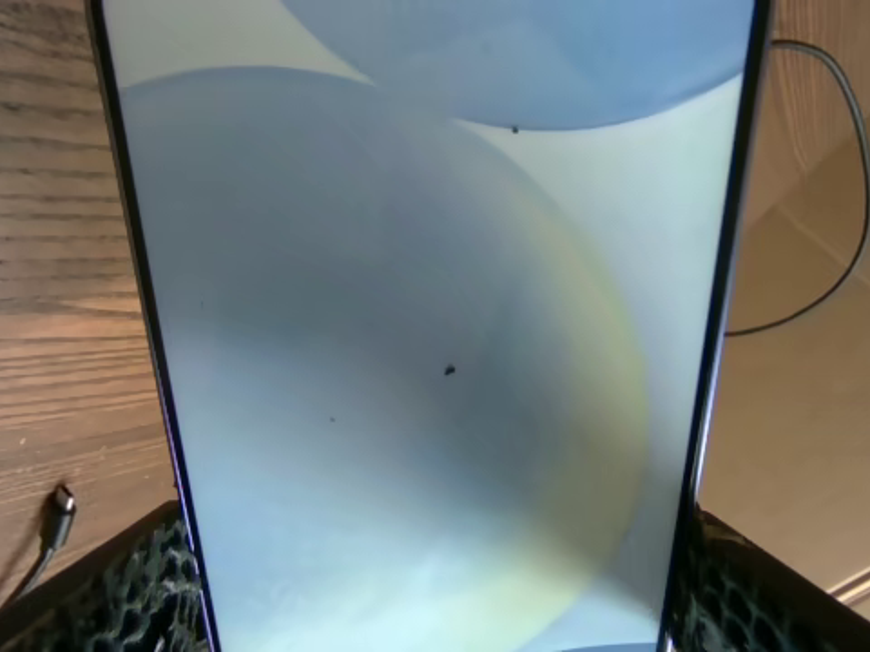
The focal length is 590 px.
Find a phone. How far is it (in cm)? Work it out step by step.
Position in the image: (432, 174)
Edge pixels: (147, 326), (722, 326)
Size in pixels = 722 - 147 = 575 px
Real size ≈ 7.4 cm
Depth = focal length * real size / size in pixels = 590 * 7.4 / 575 = 7.6 cm
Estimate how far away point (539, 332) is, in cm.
7.7
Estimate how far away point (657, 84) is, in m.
0.066
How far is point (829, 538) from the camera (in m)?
0.787
